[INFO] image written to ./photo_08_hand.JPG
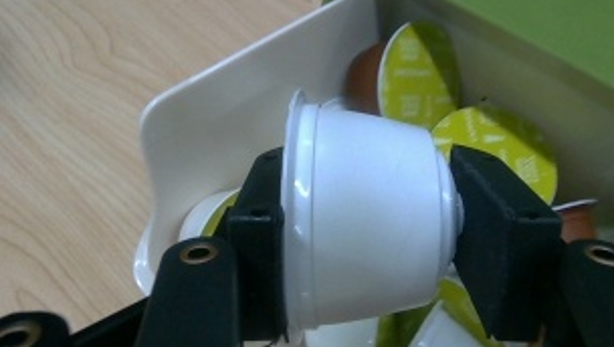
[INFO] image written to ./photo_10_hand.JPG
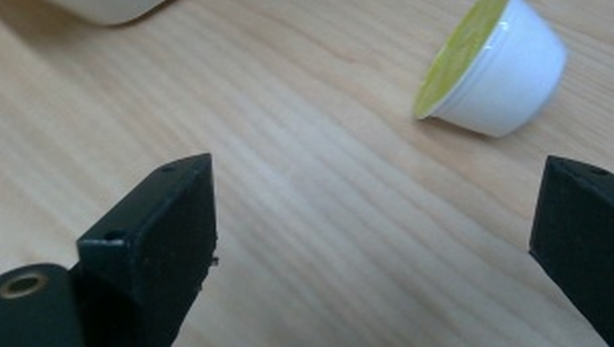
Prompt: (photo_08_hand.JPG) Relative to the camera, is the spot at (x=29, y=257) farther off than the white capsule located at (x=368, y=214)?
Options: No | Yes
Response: Yes

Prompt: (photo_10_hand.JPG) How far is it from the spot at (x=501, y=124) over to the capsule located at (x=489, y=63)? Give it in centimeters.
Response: 2.3 cm

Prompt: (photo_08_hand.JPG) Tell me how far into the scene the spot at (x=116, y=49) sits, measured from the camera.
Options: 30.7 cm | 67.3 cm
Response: 30.7 cm

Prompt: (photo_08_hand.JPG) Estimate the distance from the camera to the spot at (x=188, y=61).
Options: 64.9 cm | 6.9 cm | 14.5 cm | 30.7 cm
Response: 30.7 cm

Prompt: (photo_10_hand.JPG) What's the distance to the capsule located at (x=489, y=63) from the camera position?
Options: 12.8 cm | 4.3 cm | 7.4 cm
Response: 12.8 cm

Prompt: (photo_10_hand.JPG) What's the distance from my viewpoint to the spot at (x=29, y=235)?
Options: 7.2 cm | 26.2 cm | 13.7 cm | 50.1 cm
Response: 13.7 cm

